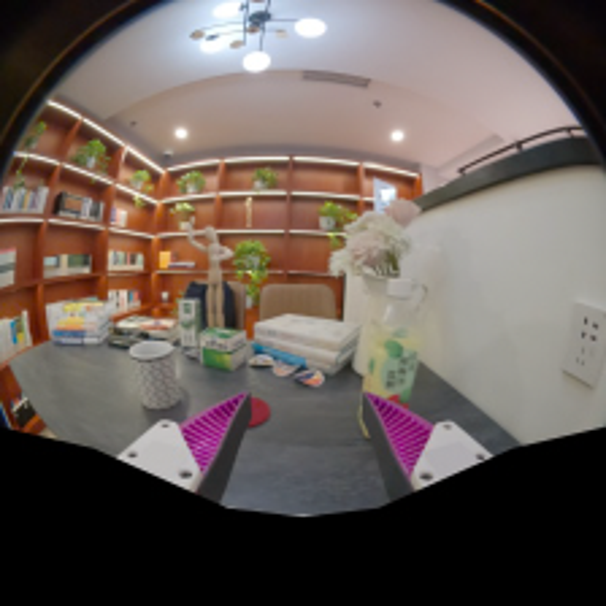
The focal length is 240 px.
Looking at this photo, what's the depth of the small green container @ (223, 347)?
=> About 476 millimetres from the camera.
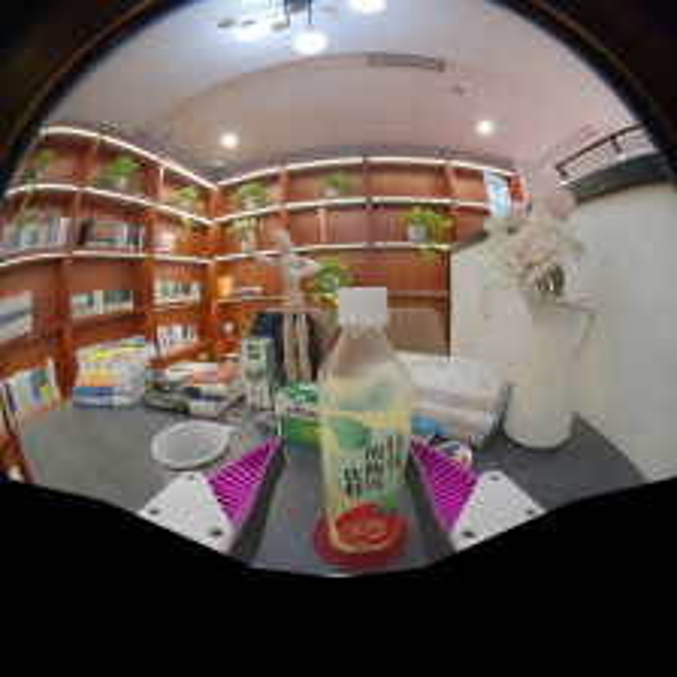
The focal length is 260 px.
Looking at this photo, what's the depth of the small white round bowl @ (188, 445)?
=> About 215 millimetres from the camera.
